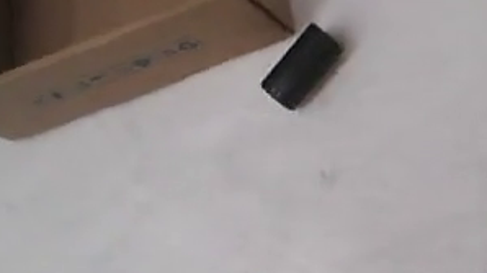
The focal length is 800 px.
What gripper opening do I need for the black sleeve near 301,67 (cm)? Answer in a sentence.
The span of the black sleeve near 301,67 from edge to edge is 1.8 centimeters.
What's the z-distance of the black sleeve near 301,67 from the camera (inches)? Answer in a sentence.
The distance from the camera to the black sleeve near 301,67 is 12.3 inches.
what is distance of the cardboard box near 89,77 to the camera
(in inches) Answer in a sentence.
The camera is separated from the cardboard box near 89,77 by 12.9 inches.
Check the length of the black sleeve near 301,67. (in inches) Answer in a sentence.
The longest measurement of the black sleeve near 301,67 is around 1.3 inches.
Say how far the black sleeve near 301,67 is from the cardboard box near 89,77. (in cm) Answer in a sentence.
Going straight from the black sleeve near 301,67 to the cardboard box near 89,77 covers 8.9 centimeters.
